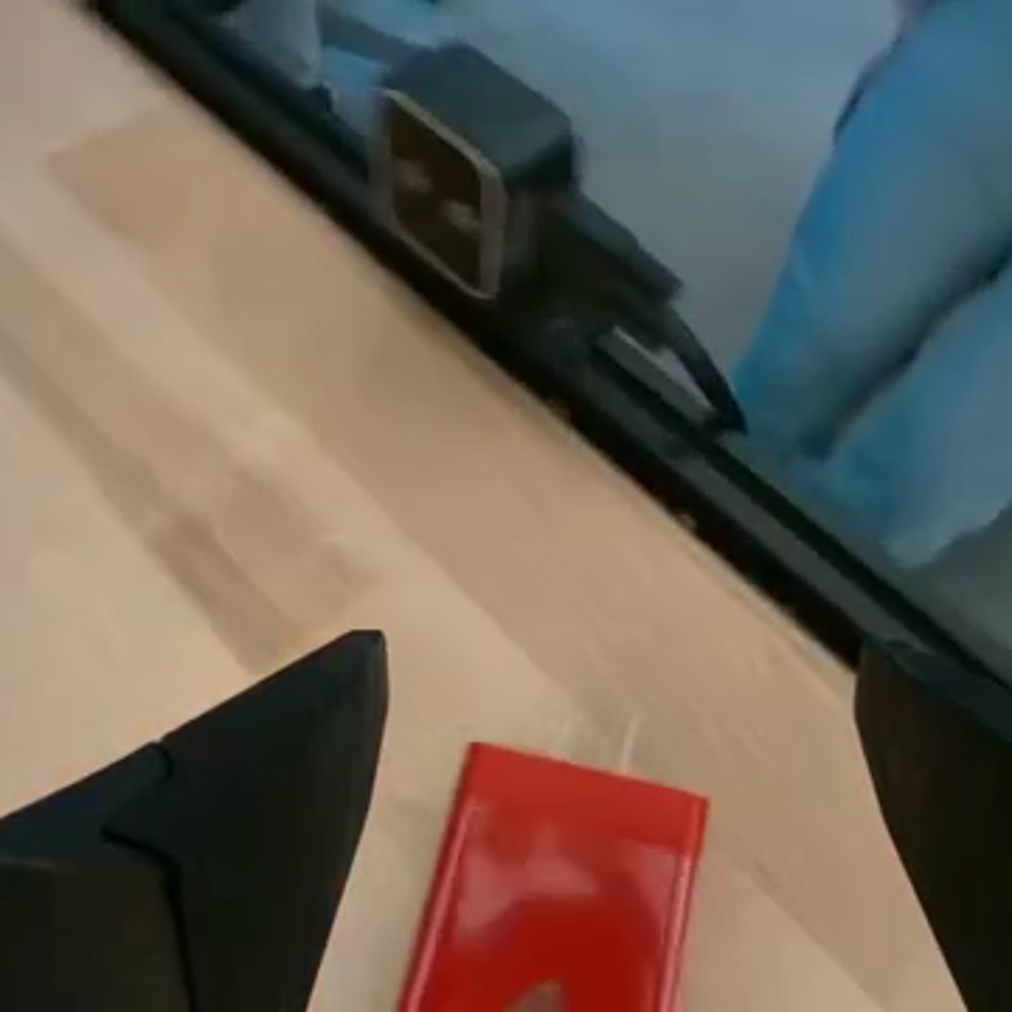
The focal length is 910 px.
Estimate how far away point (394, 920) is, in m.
0.179
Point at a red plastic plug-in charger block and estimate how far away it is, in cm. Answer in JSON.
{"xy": [555, 929], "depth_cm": 15.5}
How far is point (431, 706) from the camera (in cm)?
20.0
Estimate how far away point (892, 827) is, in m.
0.097
